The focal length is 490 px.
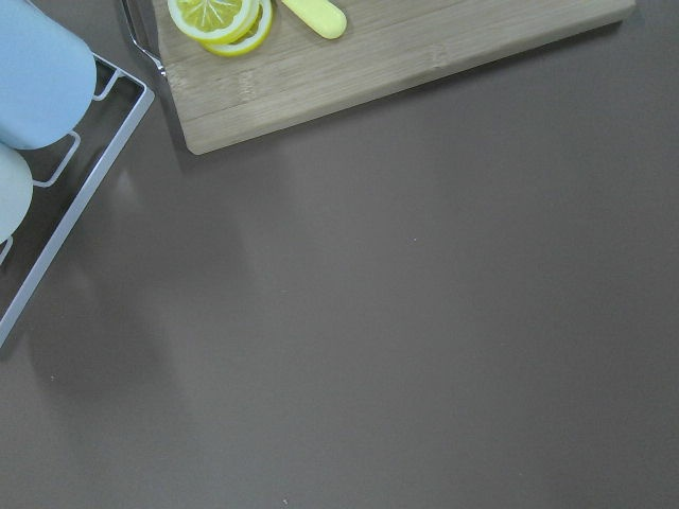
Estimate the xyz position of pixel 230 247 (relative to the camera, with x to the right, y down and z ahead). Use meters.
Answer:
(-0.078, -0.007, 0.352)

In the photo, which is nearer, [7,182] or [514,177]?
[7,182]

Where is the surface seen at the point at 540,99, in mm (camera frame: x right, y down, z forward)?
(143, -113, 352)

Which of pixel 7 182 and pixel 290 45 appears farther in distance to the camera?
pixel 290 45

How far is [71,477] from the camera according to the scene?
1.127 feet

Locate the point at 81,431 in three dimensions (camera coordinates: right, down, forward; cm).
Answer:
(-18.2, 12.2, 34.6)

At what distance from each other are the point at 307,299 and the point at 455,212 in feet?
0.397

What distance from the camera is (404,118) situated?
355mm

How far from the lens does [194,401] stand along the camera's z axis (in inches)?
13.56

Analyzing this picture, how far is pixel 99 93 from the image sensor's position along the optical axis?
362 mm

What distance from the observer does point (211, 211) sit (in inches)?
13.99

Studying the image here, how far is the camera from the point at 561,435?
332 mm

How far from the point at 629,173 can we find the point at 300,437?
0.963 ft

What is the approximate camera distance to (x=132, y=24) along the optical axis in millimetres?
366

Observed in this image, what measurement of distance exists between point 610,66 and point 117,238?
1.231 feet

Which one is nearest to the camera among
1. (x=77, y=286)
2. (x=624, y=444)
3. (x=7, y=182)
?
(x=7, y=182)

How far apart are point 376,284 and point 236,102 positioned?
0.161 m

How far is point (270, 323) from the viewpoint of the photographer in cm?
34.7

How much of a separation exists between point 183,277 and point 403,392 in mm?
175

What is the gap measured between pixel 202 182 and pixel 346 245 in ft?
0.374

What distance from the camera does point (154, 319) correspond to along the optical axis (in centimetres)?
35.1

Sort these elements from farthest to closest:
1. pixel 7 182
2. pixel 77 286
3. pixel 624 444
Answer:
pixel 77 286 → pixel 624 444 → pixel 7 182
